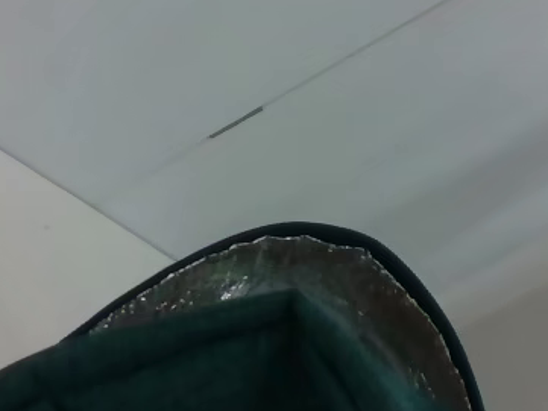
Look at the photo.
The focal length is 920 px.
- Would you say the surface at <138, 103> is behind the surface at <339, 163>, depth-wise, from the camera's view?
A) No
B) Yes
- A)
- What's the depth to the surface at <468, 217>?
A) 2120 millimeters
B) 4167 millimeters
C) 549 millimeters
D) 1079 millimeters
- D)
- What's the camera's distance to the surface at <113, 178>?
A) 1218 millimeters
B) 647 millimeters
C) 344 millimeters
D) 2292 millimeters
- B)
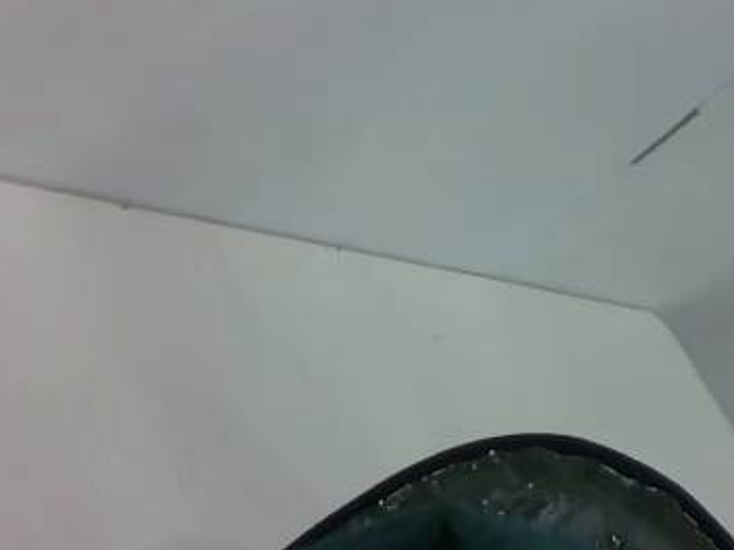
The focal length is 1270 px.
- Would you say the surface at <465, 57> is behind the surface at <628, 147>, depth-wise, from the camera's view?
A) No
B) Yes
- A)
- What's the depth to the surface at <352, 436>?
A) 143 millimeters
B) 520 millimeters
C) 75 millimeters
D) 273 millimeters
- B)
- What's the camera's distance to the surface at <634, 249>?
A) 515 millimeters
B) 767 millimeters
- B)
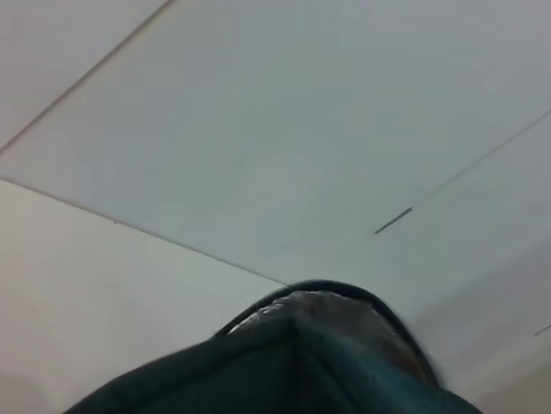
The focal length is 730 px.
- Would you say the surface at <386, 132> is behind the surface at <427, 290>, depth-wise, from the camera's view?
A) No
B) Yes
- A)
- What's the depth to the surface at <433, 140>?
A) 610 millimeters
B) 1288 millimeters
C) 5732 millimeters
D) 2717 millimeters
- A)
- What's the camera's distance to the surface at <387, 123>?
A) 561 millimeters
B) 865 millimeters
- A)
